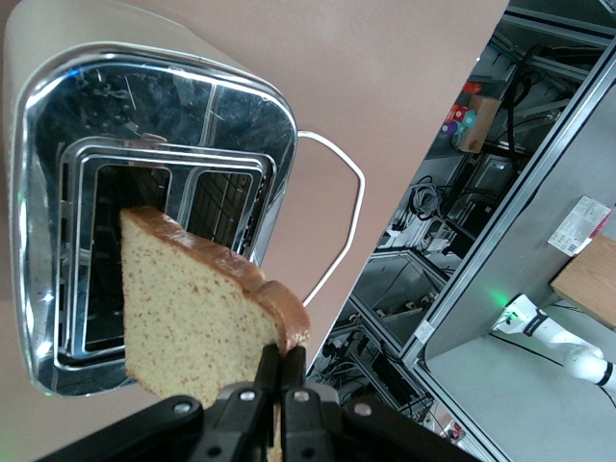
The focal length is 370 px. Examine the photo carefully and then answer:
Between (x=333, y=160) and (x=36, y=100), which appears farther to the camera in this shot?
(x=333, y=160)

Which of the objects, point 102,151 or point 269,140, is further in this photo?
point 269,140

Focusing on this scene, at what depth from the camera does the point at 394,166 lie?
62.2cm

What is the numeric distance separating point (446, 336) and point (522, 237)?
486 mm

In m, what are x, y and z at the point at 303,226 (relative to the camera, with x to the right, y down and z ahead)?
(-0.011, -0.009, 0.583)

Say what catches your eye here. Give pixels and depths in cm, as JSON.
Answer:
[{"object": "bread", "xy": [196, 323], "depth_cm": 18.6}]

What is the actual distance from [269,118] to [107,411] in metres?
0.568

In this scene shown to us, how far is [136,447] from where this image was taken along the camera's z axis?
0.094 meters

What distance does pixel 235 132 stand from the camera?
21.7 centimetres

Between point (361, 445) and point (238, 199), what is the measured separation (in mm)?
186

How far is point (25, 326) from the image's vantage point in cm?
21.7

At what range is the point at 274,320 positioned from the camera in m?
0.152

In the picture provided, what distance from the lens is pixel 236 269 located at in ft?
0.555

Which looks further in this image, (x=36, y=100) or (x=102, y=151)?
(x=102, y=151)

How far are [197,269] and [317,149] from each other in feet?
1.180

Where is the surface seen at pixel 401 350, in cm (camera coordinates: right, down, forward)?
(37.2, 48.2, 151.2)

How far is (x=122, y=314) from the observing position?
25.0 cm

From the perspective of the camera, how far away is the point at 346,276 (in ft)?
2.425
